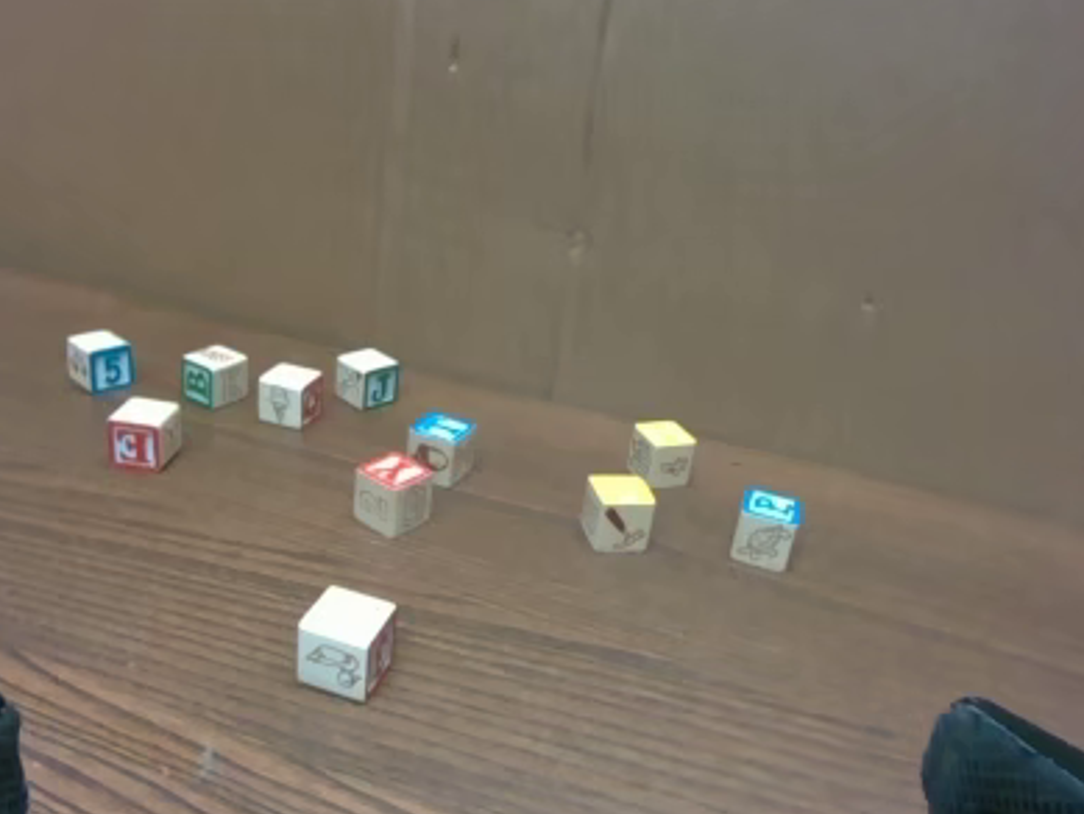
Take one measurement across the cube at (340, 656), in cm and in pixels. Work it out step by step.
Actual span ≈ 4.0 cm
Edges: (328, 692), (361, 594)
Span in pixels = sqrt((361 - 328)^2 + (692 - 594)^2) = 103 px
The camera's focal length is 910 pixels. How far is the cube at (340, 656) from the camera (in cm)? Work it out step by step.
Distance from the camera = focal length * actual span / span in pixels = 910 * 4.0 / 103 = 35.3 cm
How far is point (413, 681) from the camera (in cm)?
37.8
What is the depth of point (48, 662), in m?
0.365
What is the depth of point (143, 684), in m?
0.359
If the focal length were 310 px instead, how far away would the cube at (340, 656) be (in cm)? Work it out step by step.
Distance from the camera = focal length * actual span / span in pixels = 310 * 4.0 / 103 = 12.0 cm
